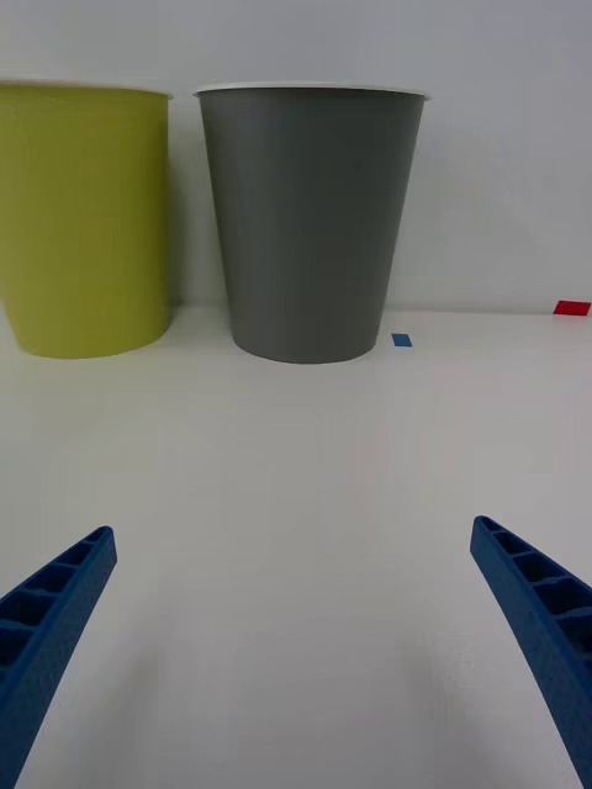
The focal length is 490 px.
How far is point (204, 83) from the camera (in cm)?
49.8
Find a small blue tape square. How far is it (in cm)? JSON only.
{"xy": [401, 340], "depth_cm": 52.8}
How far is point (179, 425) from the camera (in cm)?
36.2
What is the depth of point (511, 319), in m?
0.601
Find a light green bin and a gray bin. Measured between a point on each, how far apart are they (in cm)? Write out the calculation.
Light green bin: pixel (83, 199), depth ≈ 39.9 cm
Gray bin: pixel (308, 210), depth ≈ 39.3 cm
Offset across the image ≈ 18.8 cm
Depth offset = 39.9 − 39.3 = 0.6 cm
Total distance = √(offset across the image² + depth offset²) = √(18.8² + 0.6²) = 18.8 cm
